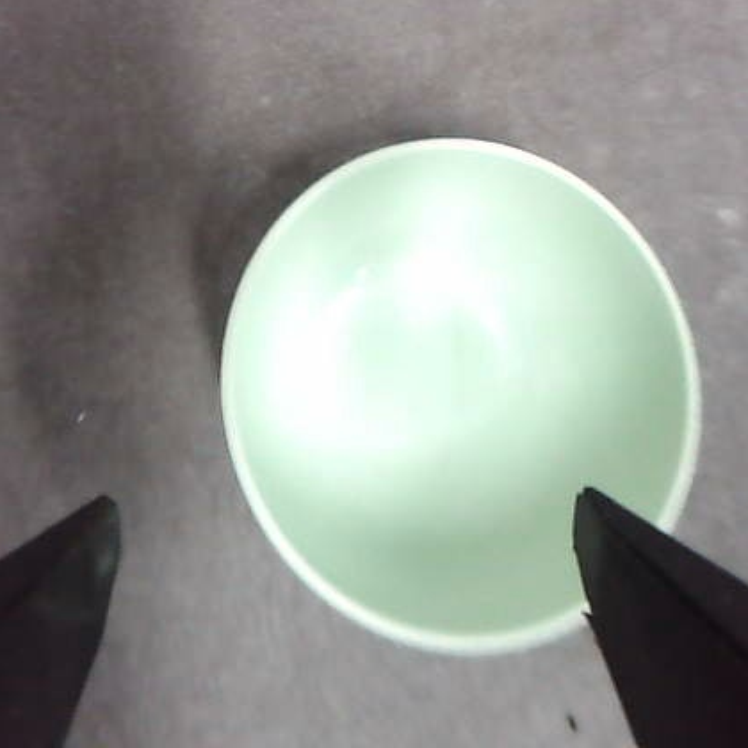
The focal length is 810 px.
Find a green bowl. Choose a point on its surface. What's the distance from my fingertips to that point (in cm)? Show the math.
Where the fingertips would meet: at (356, 516), depth ≈ 12.3 cm
Green bowl: at (456, 348), depth ≈ 27.2 cm
Forward = object depth - fingertip depth = 27.2 - 12.3 = 14.9 cm
Right of the fingertips ≈ 3.5 cm
Down from the fingertips ≈ -2.1 cm
Straight-line distance = √(forward² + right² + down²) = √(14.9² + 3.5² + (-2.1)²) = 15.4 cm
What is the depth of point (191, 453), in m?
0.26
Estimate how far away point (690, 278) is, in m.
0.30
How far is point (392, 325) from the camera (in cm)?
26.8
